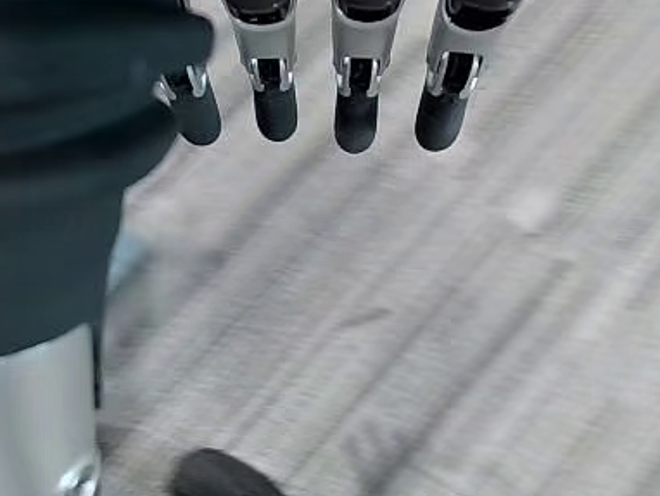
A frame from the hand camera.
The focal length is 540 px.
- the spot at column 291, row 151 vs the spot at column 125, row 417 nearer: spot at column 125, row 417
